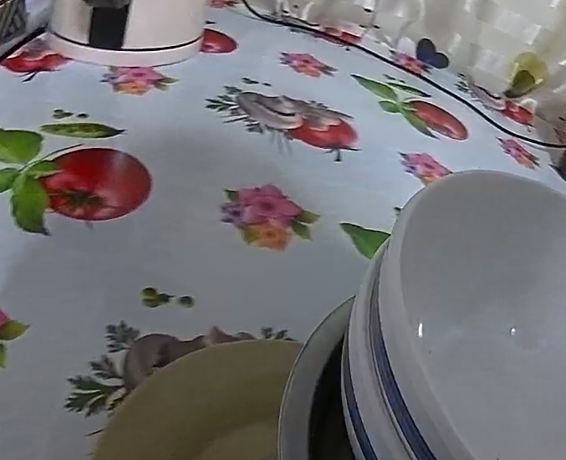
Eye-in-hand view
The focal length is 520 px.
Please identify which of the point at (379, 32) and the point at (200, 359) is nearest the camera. the point at (200, 359)
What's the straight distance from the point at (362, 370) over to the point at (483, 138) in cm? 47.3cm
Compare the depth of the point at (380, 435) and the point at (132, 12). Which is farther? the point at (132, 12)
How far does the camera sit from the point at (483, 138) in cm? 51.2cm
